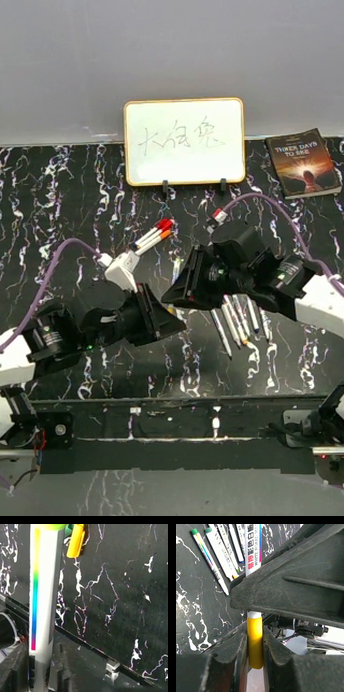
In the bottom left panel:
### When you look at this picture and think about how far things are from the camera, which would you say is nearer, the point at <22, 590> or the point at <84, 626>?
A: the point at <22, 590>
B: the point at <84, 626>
B

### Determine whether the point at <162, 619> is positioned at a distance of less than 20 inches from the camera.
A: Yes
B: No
A

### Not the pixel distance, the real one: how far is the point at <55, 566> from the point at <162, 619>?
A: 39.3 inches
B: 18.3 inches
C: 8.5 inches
C

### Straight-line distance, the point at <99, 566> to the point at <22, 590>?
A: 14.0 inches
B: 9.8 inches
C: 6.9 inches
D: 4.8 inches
C

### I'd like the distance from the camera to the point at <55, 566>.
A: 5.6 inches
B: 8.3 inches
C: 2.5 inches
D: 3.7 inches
D

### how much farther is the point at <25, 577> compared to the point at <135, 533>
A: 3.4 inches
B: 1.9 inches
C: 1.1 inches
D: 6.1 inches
D

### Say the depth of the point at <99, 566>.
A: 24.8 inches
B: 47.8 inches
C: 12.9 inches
C

